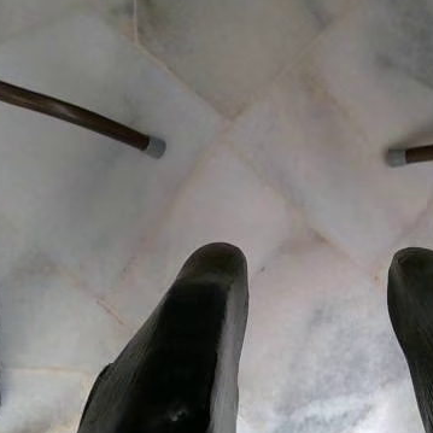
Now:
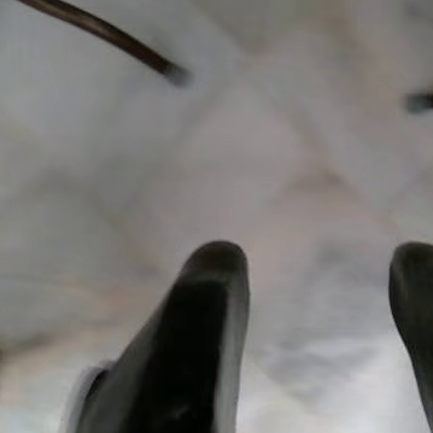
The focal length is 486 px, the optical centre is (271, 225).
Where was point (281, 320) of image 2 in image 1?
[277, 387]
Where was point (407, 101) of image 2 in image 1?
[385, 155]
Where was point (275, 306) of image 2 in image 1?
[270, 374]
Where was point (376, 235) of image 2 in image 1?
[365, 294]
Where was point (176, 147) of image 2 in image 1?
[160, 221]
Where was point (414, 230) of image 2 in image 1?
hidden
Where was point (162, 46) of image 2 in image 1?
[138, 117]
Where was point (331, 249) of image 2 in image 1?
[321, 312]
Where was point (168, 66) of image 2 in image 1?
[146, 141]
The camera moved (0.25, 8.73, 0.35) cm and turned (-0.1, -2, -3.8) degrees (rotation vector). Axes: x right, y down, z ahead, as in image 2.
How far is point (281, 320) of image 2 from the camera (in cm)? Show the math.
Match in image 1: (277, 387)
Lens distortion: small
Corrected for the turn = (277, 387) rotated by (0.1, 2, 3.8) degrees = (283, 387)
Shift in y = 387 − 320 = 67 px
Pixels from centre = 387 − 225 = 162 px
Depth = (focal length × move down − pixels from centre × move ahead) / shift = (486 × 8.73 − 162 × 0.35) / 67 = (4242.78 − 56.7) / 67 = 4186.08 / 67 = 62.5 cm
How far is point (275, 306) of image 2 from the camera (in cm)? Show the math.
Match in image 1: (270, 374)
Lens distortion: small
Corrected for the turn = (270, 374) rotated by (0.1, 2, 3.8) degrees = (277, 373)
Shift in y = 373 − 306 = 67 px
Pixels from centre = 373 − 225 = 148 px
Depth = (focal length × move down − pixels from centre × move ahead) / shift = (486 × 8.73 − 148 × 0.35) / 67 = (4242.78 − 51.8) / 67 = 4190.98 / 67 = 62.6 cm
